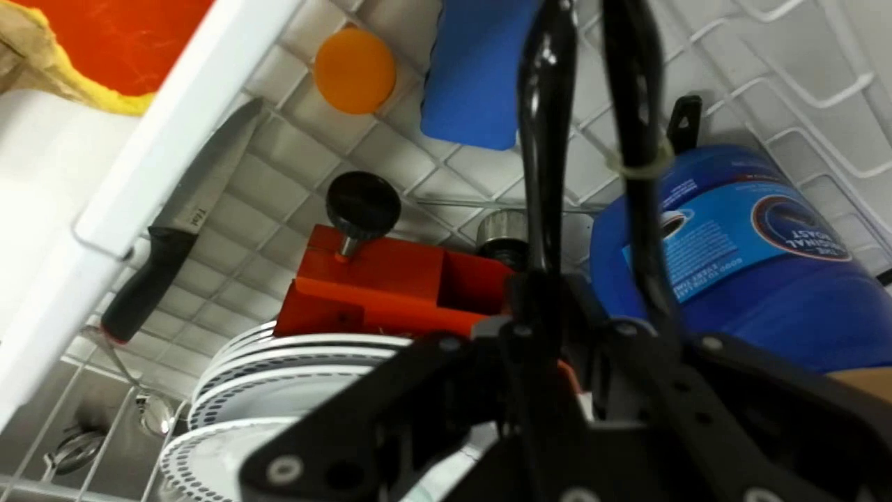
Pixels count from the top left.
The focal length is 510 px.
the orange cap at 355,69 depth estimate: 25.2cm
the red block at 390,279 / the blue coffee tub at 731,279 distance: 17.0cm
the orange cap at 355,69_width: 4.0cm
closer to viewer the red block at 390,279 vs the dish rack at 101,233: the dish rack
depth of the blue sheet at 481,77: 24.1cm
